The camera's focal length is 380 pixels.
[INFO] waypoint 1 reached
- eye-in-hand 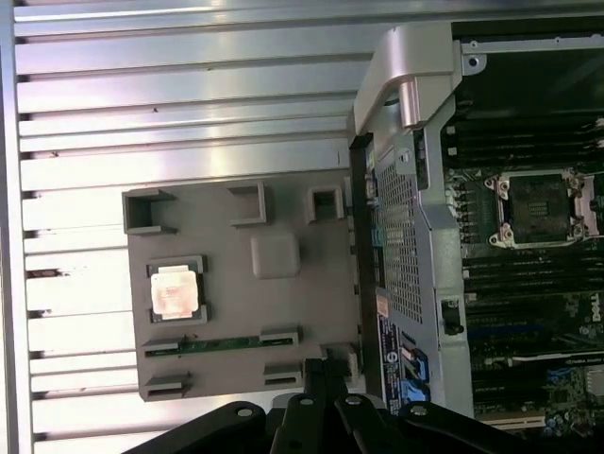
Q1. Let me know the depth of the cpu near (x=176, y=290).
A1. 350 mm

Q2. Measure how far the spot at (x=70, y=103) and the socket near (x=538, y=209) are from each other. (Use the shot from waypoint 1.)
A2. 479 mm

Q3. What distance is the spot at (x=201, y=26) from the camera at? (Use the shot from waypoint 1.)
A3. 383 mm

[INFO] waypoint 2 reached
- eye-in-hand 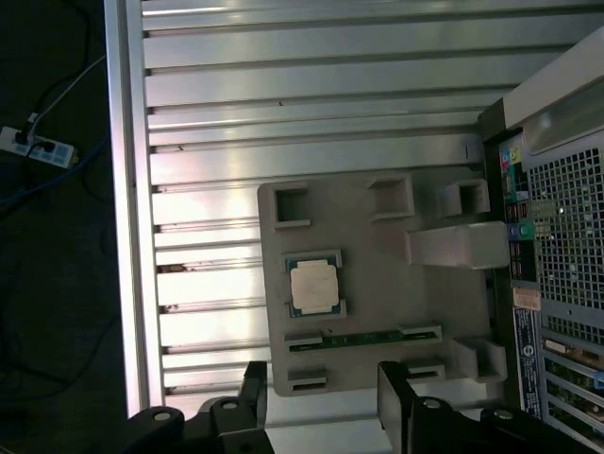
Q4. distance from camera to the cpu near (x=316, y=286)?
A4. 349 mm

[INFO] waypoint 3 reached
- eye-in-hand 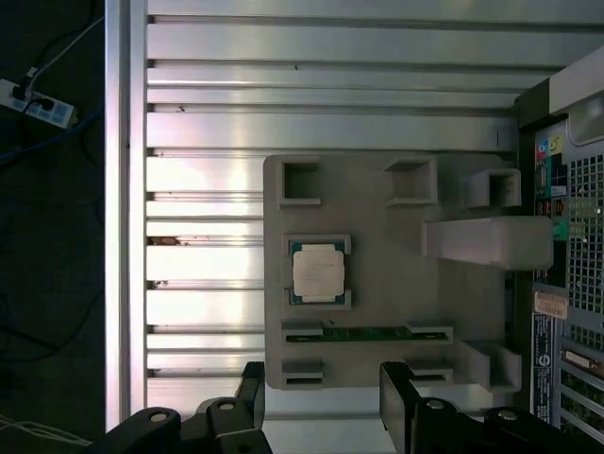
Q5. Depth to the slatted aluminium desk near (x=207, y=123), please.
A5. 335 mm

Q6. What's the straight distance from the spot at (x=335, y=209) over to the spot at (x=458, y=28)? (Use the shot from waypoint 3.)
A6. 202 mm

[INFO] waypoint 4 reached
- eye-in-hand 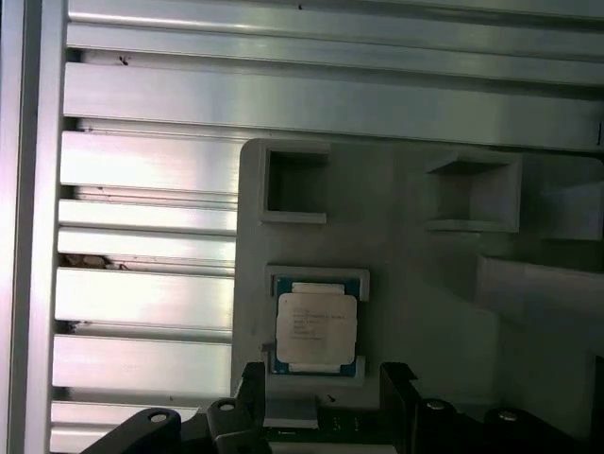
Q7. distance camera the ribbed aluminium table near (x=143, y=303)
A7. 220 mm

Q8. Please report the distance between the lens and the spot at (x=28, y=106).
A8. 215 mm

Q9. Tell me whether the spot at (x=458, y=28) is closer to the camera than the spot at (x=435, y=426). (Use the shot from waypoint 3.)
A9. Nope

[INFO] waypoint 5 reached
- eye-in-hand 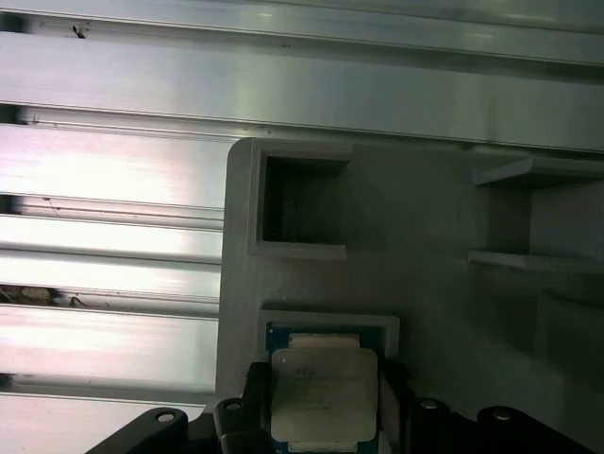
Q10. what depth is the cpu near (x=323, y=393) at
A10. 148 mm

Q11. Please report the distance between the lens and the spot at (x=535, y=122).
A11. 169 mm

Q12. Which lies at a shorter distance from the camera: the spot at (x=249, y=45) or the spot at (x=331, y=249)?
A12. The spot at (x=331, y=249)

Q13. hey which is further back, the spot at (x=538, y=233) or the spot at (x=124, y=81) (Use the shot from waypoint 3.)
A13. The spot at (x=124, y=81)

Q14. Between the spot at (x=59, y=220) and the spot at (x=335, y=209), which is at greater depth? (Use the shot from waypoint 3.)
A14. The spot at (x=59, y=220)

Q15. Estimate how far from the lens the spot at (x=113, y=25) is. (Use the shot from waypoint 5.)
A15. 165 mm

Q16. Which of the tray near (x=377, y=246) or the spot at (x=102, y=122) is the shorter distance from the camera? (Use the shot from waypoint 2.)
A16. The tray near (x=377, y=246)

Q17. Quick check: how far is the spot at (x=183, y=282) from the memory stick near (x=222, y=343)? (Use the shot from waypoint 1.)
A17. 70 mm

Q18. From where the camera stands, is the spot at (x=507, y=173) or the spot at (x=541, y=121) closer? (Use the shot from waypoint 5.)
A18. The spot at (x=507, y=173)

